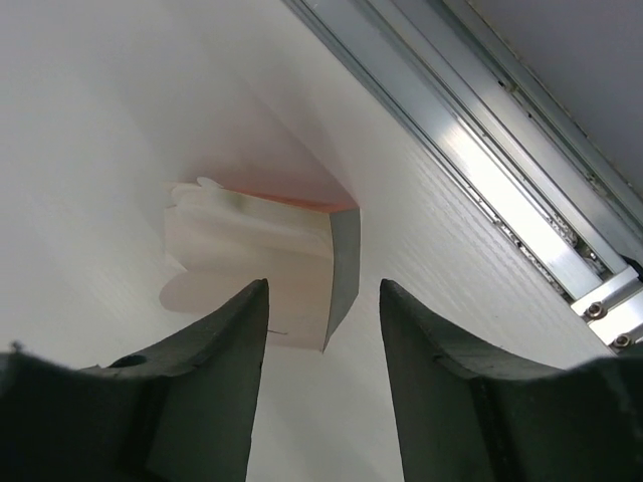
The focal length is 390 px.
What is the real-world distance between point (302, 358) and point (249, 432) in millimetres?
185

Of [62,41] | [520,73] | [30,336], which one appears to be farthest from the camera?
[30,336]

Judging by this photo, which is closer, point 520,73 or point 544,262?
point 520,73

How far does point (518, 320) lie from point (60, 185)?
355 mm

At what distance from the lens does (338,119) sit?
25.5cm

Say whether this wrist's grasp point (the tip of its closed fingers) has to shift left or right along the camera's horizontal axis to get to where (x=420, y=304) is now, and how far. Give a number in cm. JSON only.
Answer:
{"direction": "right", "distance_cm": 2.9}

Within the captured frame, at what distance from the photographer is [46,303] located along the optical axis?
0.335m

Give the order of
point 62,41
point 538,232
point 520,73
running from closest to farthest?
point 520,73, point 538,232, point 62,41

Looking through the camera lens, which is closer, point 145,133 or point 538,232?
point 538,232

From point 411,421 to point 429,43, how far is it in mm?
231

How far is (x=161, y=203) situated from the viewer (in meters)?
0.293

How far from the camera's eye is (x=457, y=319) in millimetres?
270

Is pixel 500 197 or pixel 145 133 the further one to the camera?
pixel 145 133

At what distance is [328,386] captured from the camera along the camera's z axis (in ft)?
0.985

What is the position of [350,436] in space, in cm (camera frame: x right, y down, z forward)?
(1.9, 15.1, 30.7)

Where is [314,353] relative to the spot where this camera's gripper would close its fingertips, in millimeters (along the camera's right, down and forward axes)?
(-7, 66, 146)

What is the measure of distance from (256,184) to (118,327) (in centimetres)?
17.5

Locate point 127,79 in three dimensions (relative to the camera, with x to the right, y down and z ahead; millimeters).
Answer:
(-142, -117, 277)

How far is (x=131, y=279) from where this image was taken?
0.313 metres

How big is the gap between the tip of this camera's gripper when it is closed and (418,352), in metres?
0.068

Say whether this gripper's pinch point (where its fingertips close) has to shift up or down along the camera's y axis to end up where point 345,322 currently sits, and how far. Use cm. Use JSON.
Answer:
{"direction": "down", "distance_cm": 4.0}

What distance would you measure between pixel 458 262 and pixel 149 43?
0.848 ft

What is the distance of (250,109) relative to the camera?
0.265m

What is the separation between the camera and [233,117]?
26.8cm

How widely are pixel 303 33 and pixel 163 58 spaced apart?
0.331 ft

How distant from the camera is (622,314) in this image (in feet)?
0.857

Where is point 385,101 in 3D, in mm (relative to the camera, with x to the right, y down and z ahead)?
(38, -91, 250)
